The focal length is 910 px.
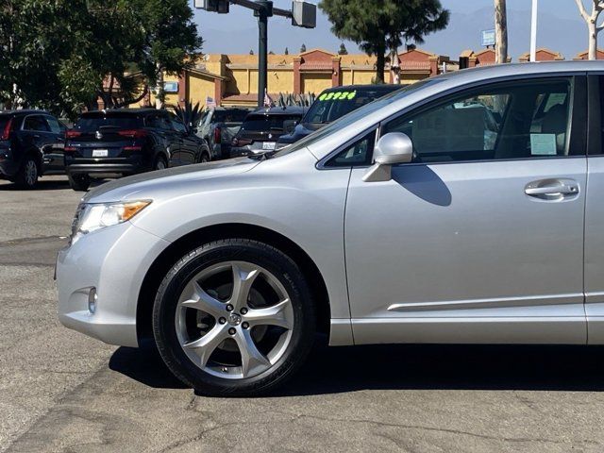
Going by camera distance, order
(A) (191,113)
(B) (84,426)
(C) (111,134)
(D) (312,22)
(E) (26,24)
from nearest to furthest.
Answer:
1. (B) (84,426)
2. (C) (111,134)
3. (E) (26,24)
4. (D) (312,22)
5. (A) (191,113)

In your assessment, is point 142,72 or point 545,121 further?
point 142,72

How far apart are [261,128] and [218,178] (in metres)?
14.1

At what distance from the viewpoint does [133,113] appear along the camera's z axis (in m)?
17.9

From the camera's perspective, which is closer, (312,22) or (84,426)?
(84,426)

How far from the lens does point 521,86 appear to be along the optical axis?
499cm

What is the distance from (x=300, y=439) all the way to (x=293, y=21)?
79.6 ft

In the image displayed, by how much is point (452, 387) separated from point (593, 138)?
1.58m

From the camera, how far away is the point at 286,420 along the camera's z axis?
458 cm

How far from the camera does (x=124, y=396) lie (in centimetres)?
497

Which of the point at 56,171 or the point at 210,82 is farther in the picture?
the point at 210,82

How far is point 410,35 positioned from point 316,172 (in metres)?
38.9

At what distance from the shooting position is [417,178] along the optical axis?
15.6ft

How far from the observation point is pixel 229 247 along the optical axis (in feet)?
15.6

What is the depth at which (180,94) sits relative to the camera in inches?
2265

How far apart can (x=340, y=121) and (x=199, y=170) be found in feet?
3.03

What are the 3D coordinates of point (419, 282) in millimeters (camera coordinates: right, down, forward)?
(608, 291, 4727)

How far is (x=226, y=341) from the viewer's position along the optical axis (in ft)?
16.0

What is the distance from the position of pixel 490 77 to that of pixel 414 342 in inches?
58.6

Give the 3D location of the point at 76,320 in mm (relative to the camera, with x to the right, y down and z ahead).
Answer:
(-1215, 507, 4926)

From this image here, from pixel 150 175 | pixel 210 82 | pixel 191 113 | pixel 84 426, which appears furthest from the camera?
pixel 210 82

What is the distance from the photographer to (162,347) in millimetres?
4801

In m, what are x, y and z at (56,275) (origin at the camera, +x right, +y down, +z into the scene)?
(-1.38, 0.27, 5.11)
